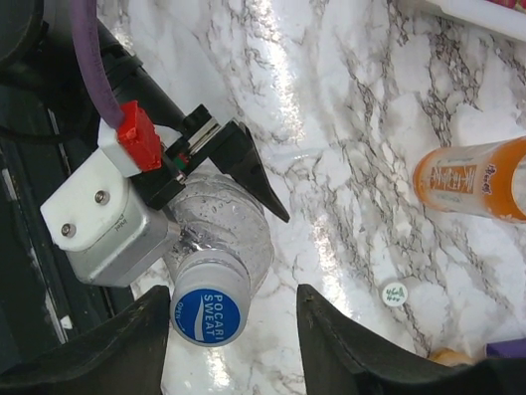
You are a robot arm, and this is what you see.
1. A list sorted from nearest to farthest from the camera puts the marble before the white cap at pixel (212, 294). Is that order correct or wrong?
wrong
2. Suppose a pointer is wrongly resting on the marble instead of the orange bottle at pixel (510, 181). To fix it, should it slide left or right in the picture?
right
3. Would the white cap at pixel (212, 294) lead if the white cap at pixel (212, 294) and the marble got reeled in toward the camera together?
yes
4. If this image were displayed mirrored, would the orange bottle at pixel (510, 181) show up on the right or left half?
left
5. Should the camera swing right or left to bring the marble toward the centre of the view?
right
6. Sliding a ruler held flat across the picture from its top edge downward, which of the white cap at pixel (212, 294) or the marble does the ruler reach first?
the marble
